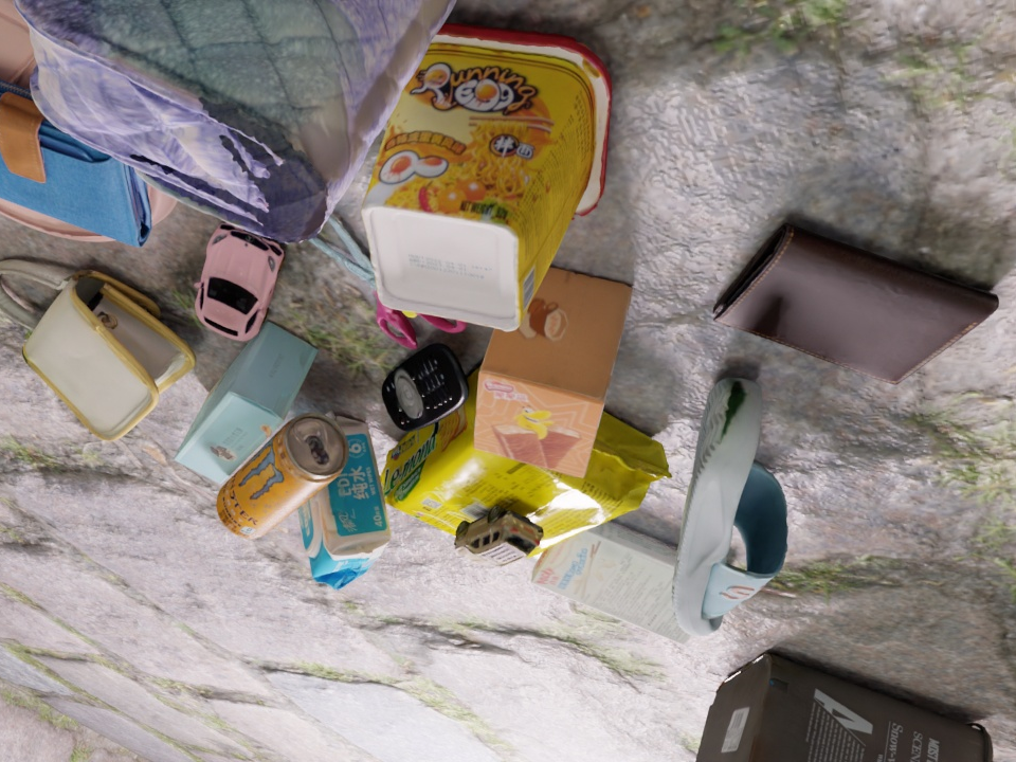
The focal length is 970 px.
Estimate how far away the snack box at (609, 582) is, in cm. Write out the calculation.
Edge pixels: (532, 575), (688, 637)
Physical size across the line of sight ~ 15.3 cm
Apparent size = sqrt((688 - 532)**2 + (637 - 575)**2) = 168 px
Depth = focal length * physical size / apparent size = 970 * 15.3 / 168 = 88.3 cm
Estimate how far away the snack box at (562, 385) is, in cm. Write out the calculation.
Edge pixels: (571, 270), (523, 462)
Physical size across the line of sight ~ 12.8 cm
Apparent size = sqrt((571 - 523)**2 + (462 - 270)**2) = 198 px
Depth = focal length * physical size / apparent size = 970 * 12.8 / 198 = 62.7 cm
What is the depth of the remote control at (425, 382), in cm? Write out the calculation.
Edge pixels: (386, 410), (461, 367)
Physical size across the line of sight ~ 6.5 cm
Apparent size = sqrt((461 - 386)**2 + (410 - 367)**2) = 86 px
Depth = focal length * physical size / apparent size = 970 * 6.5 / 86 = 73.3 cm
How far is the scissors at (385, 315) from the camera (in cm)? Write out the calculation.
Edge pixels: (327, 220), (461, 332)
Physical size across the line of sight ~ 12.3 cm
Apparent size = sqrt((461 - 327)**2 + (332 - 220)**2) = 175 px
Depth = focal length * physical size / apparent size = 970 * 12.3 / 175 = 68.2 cm
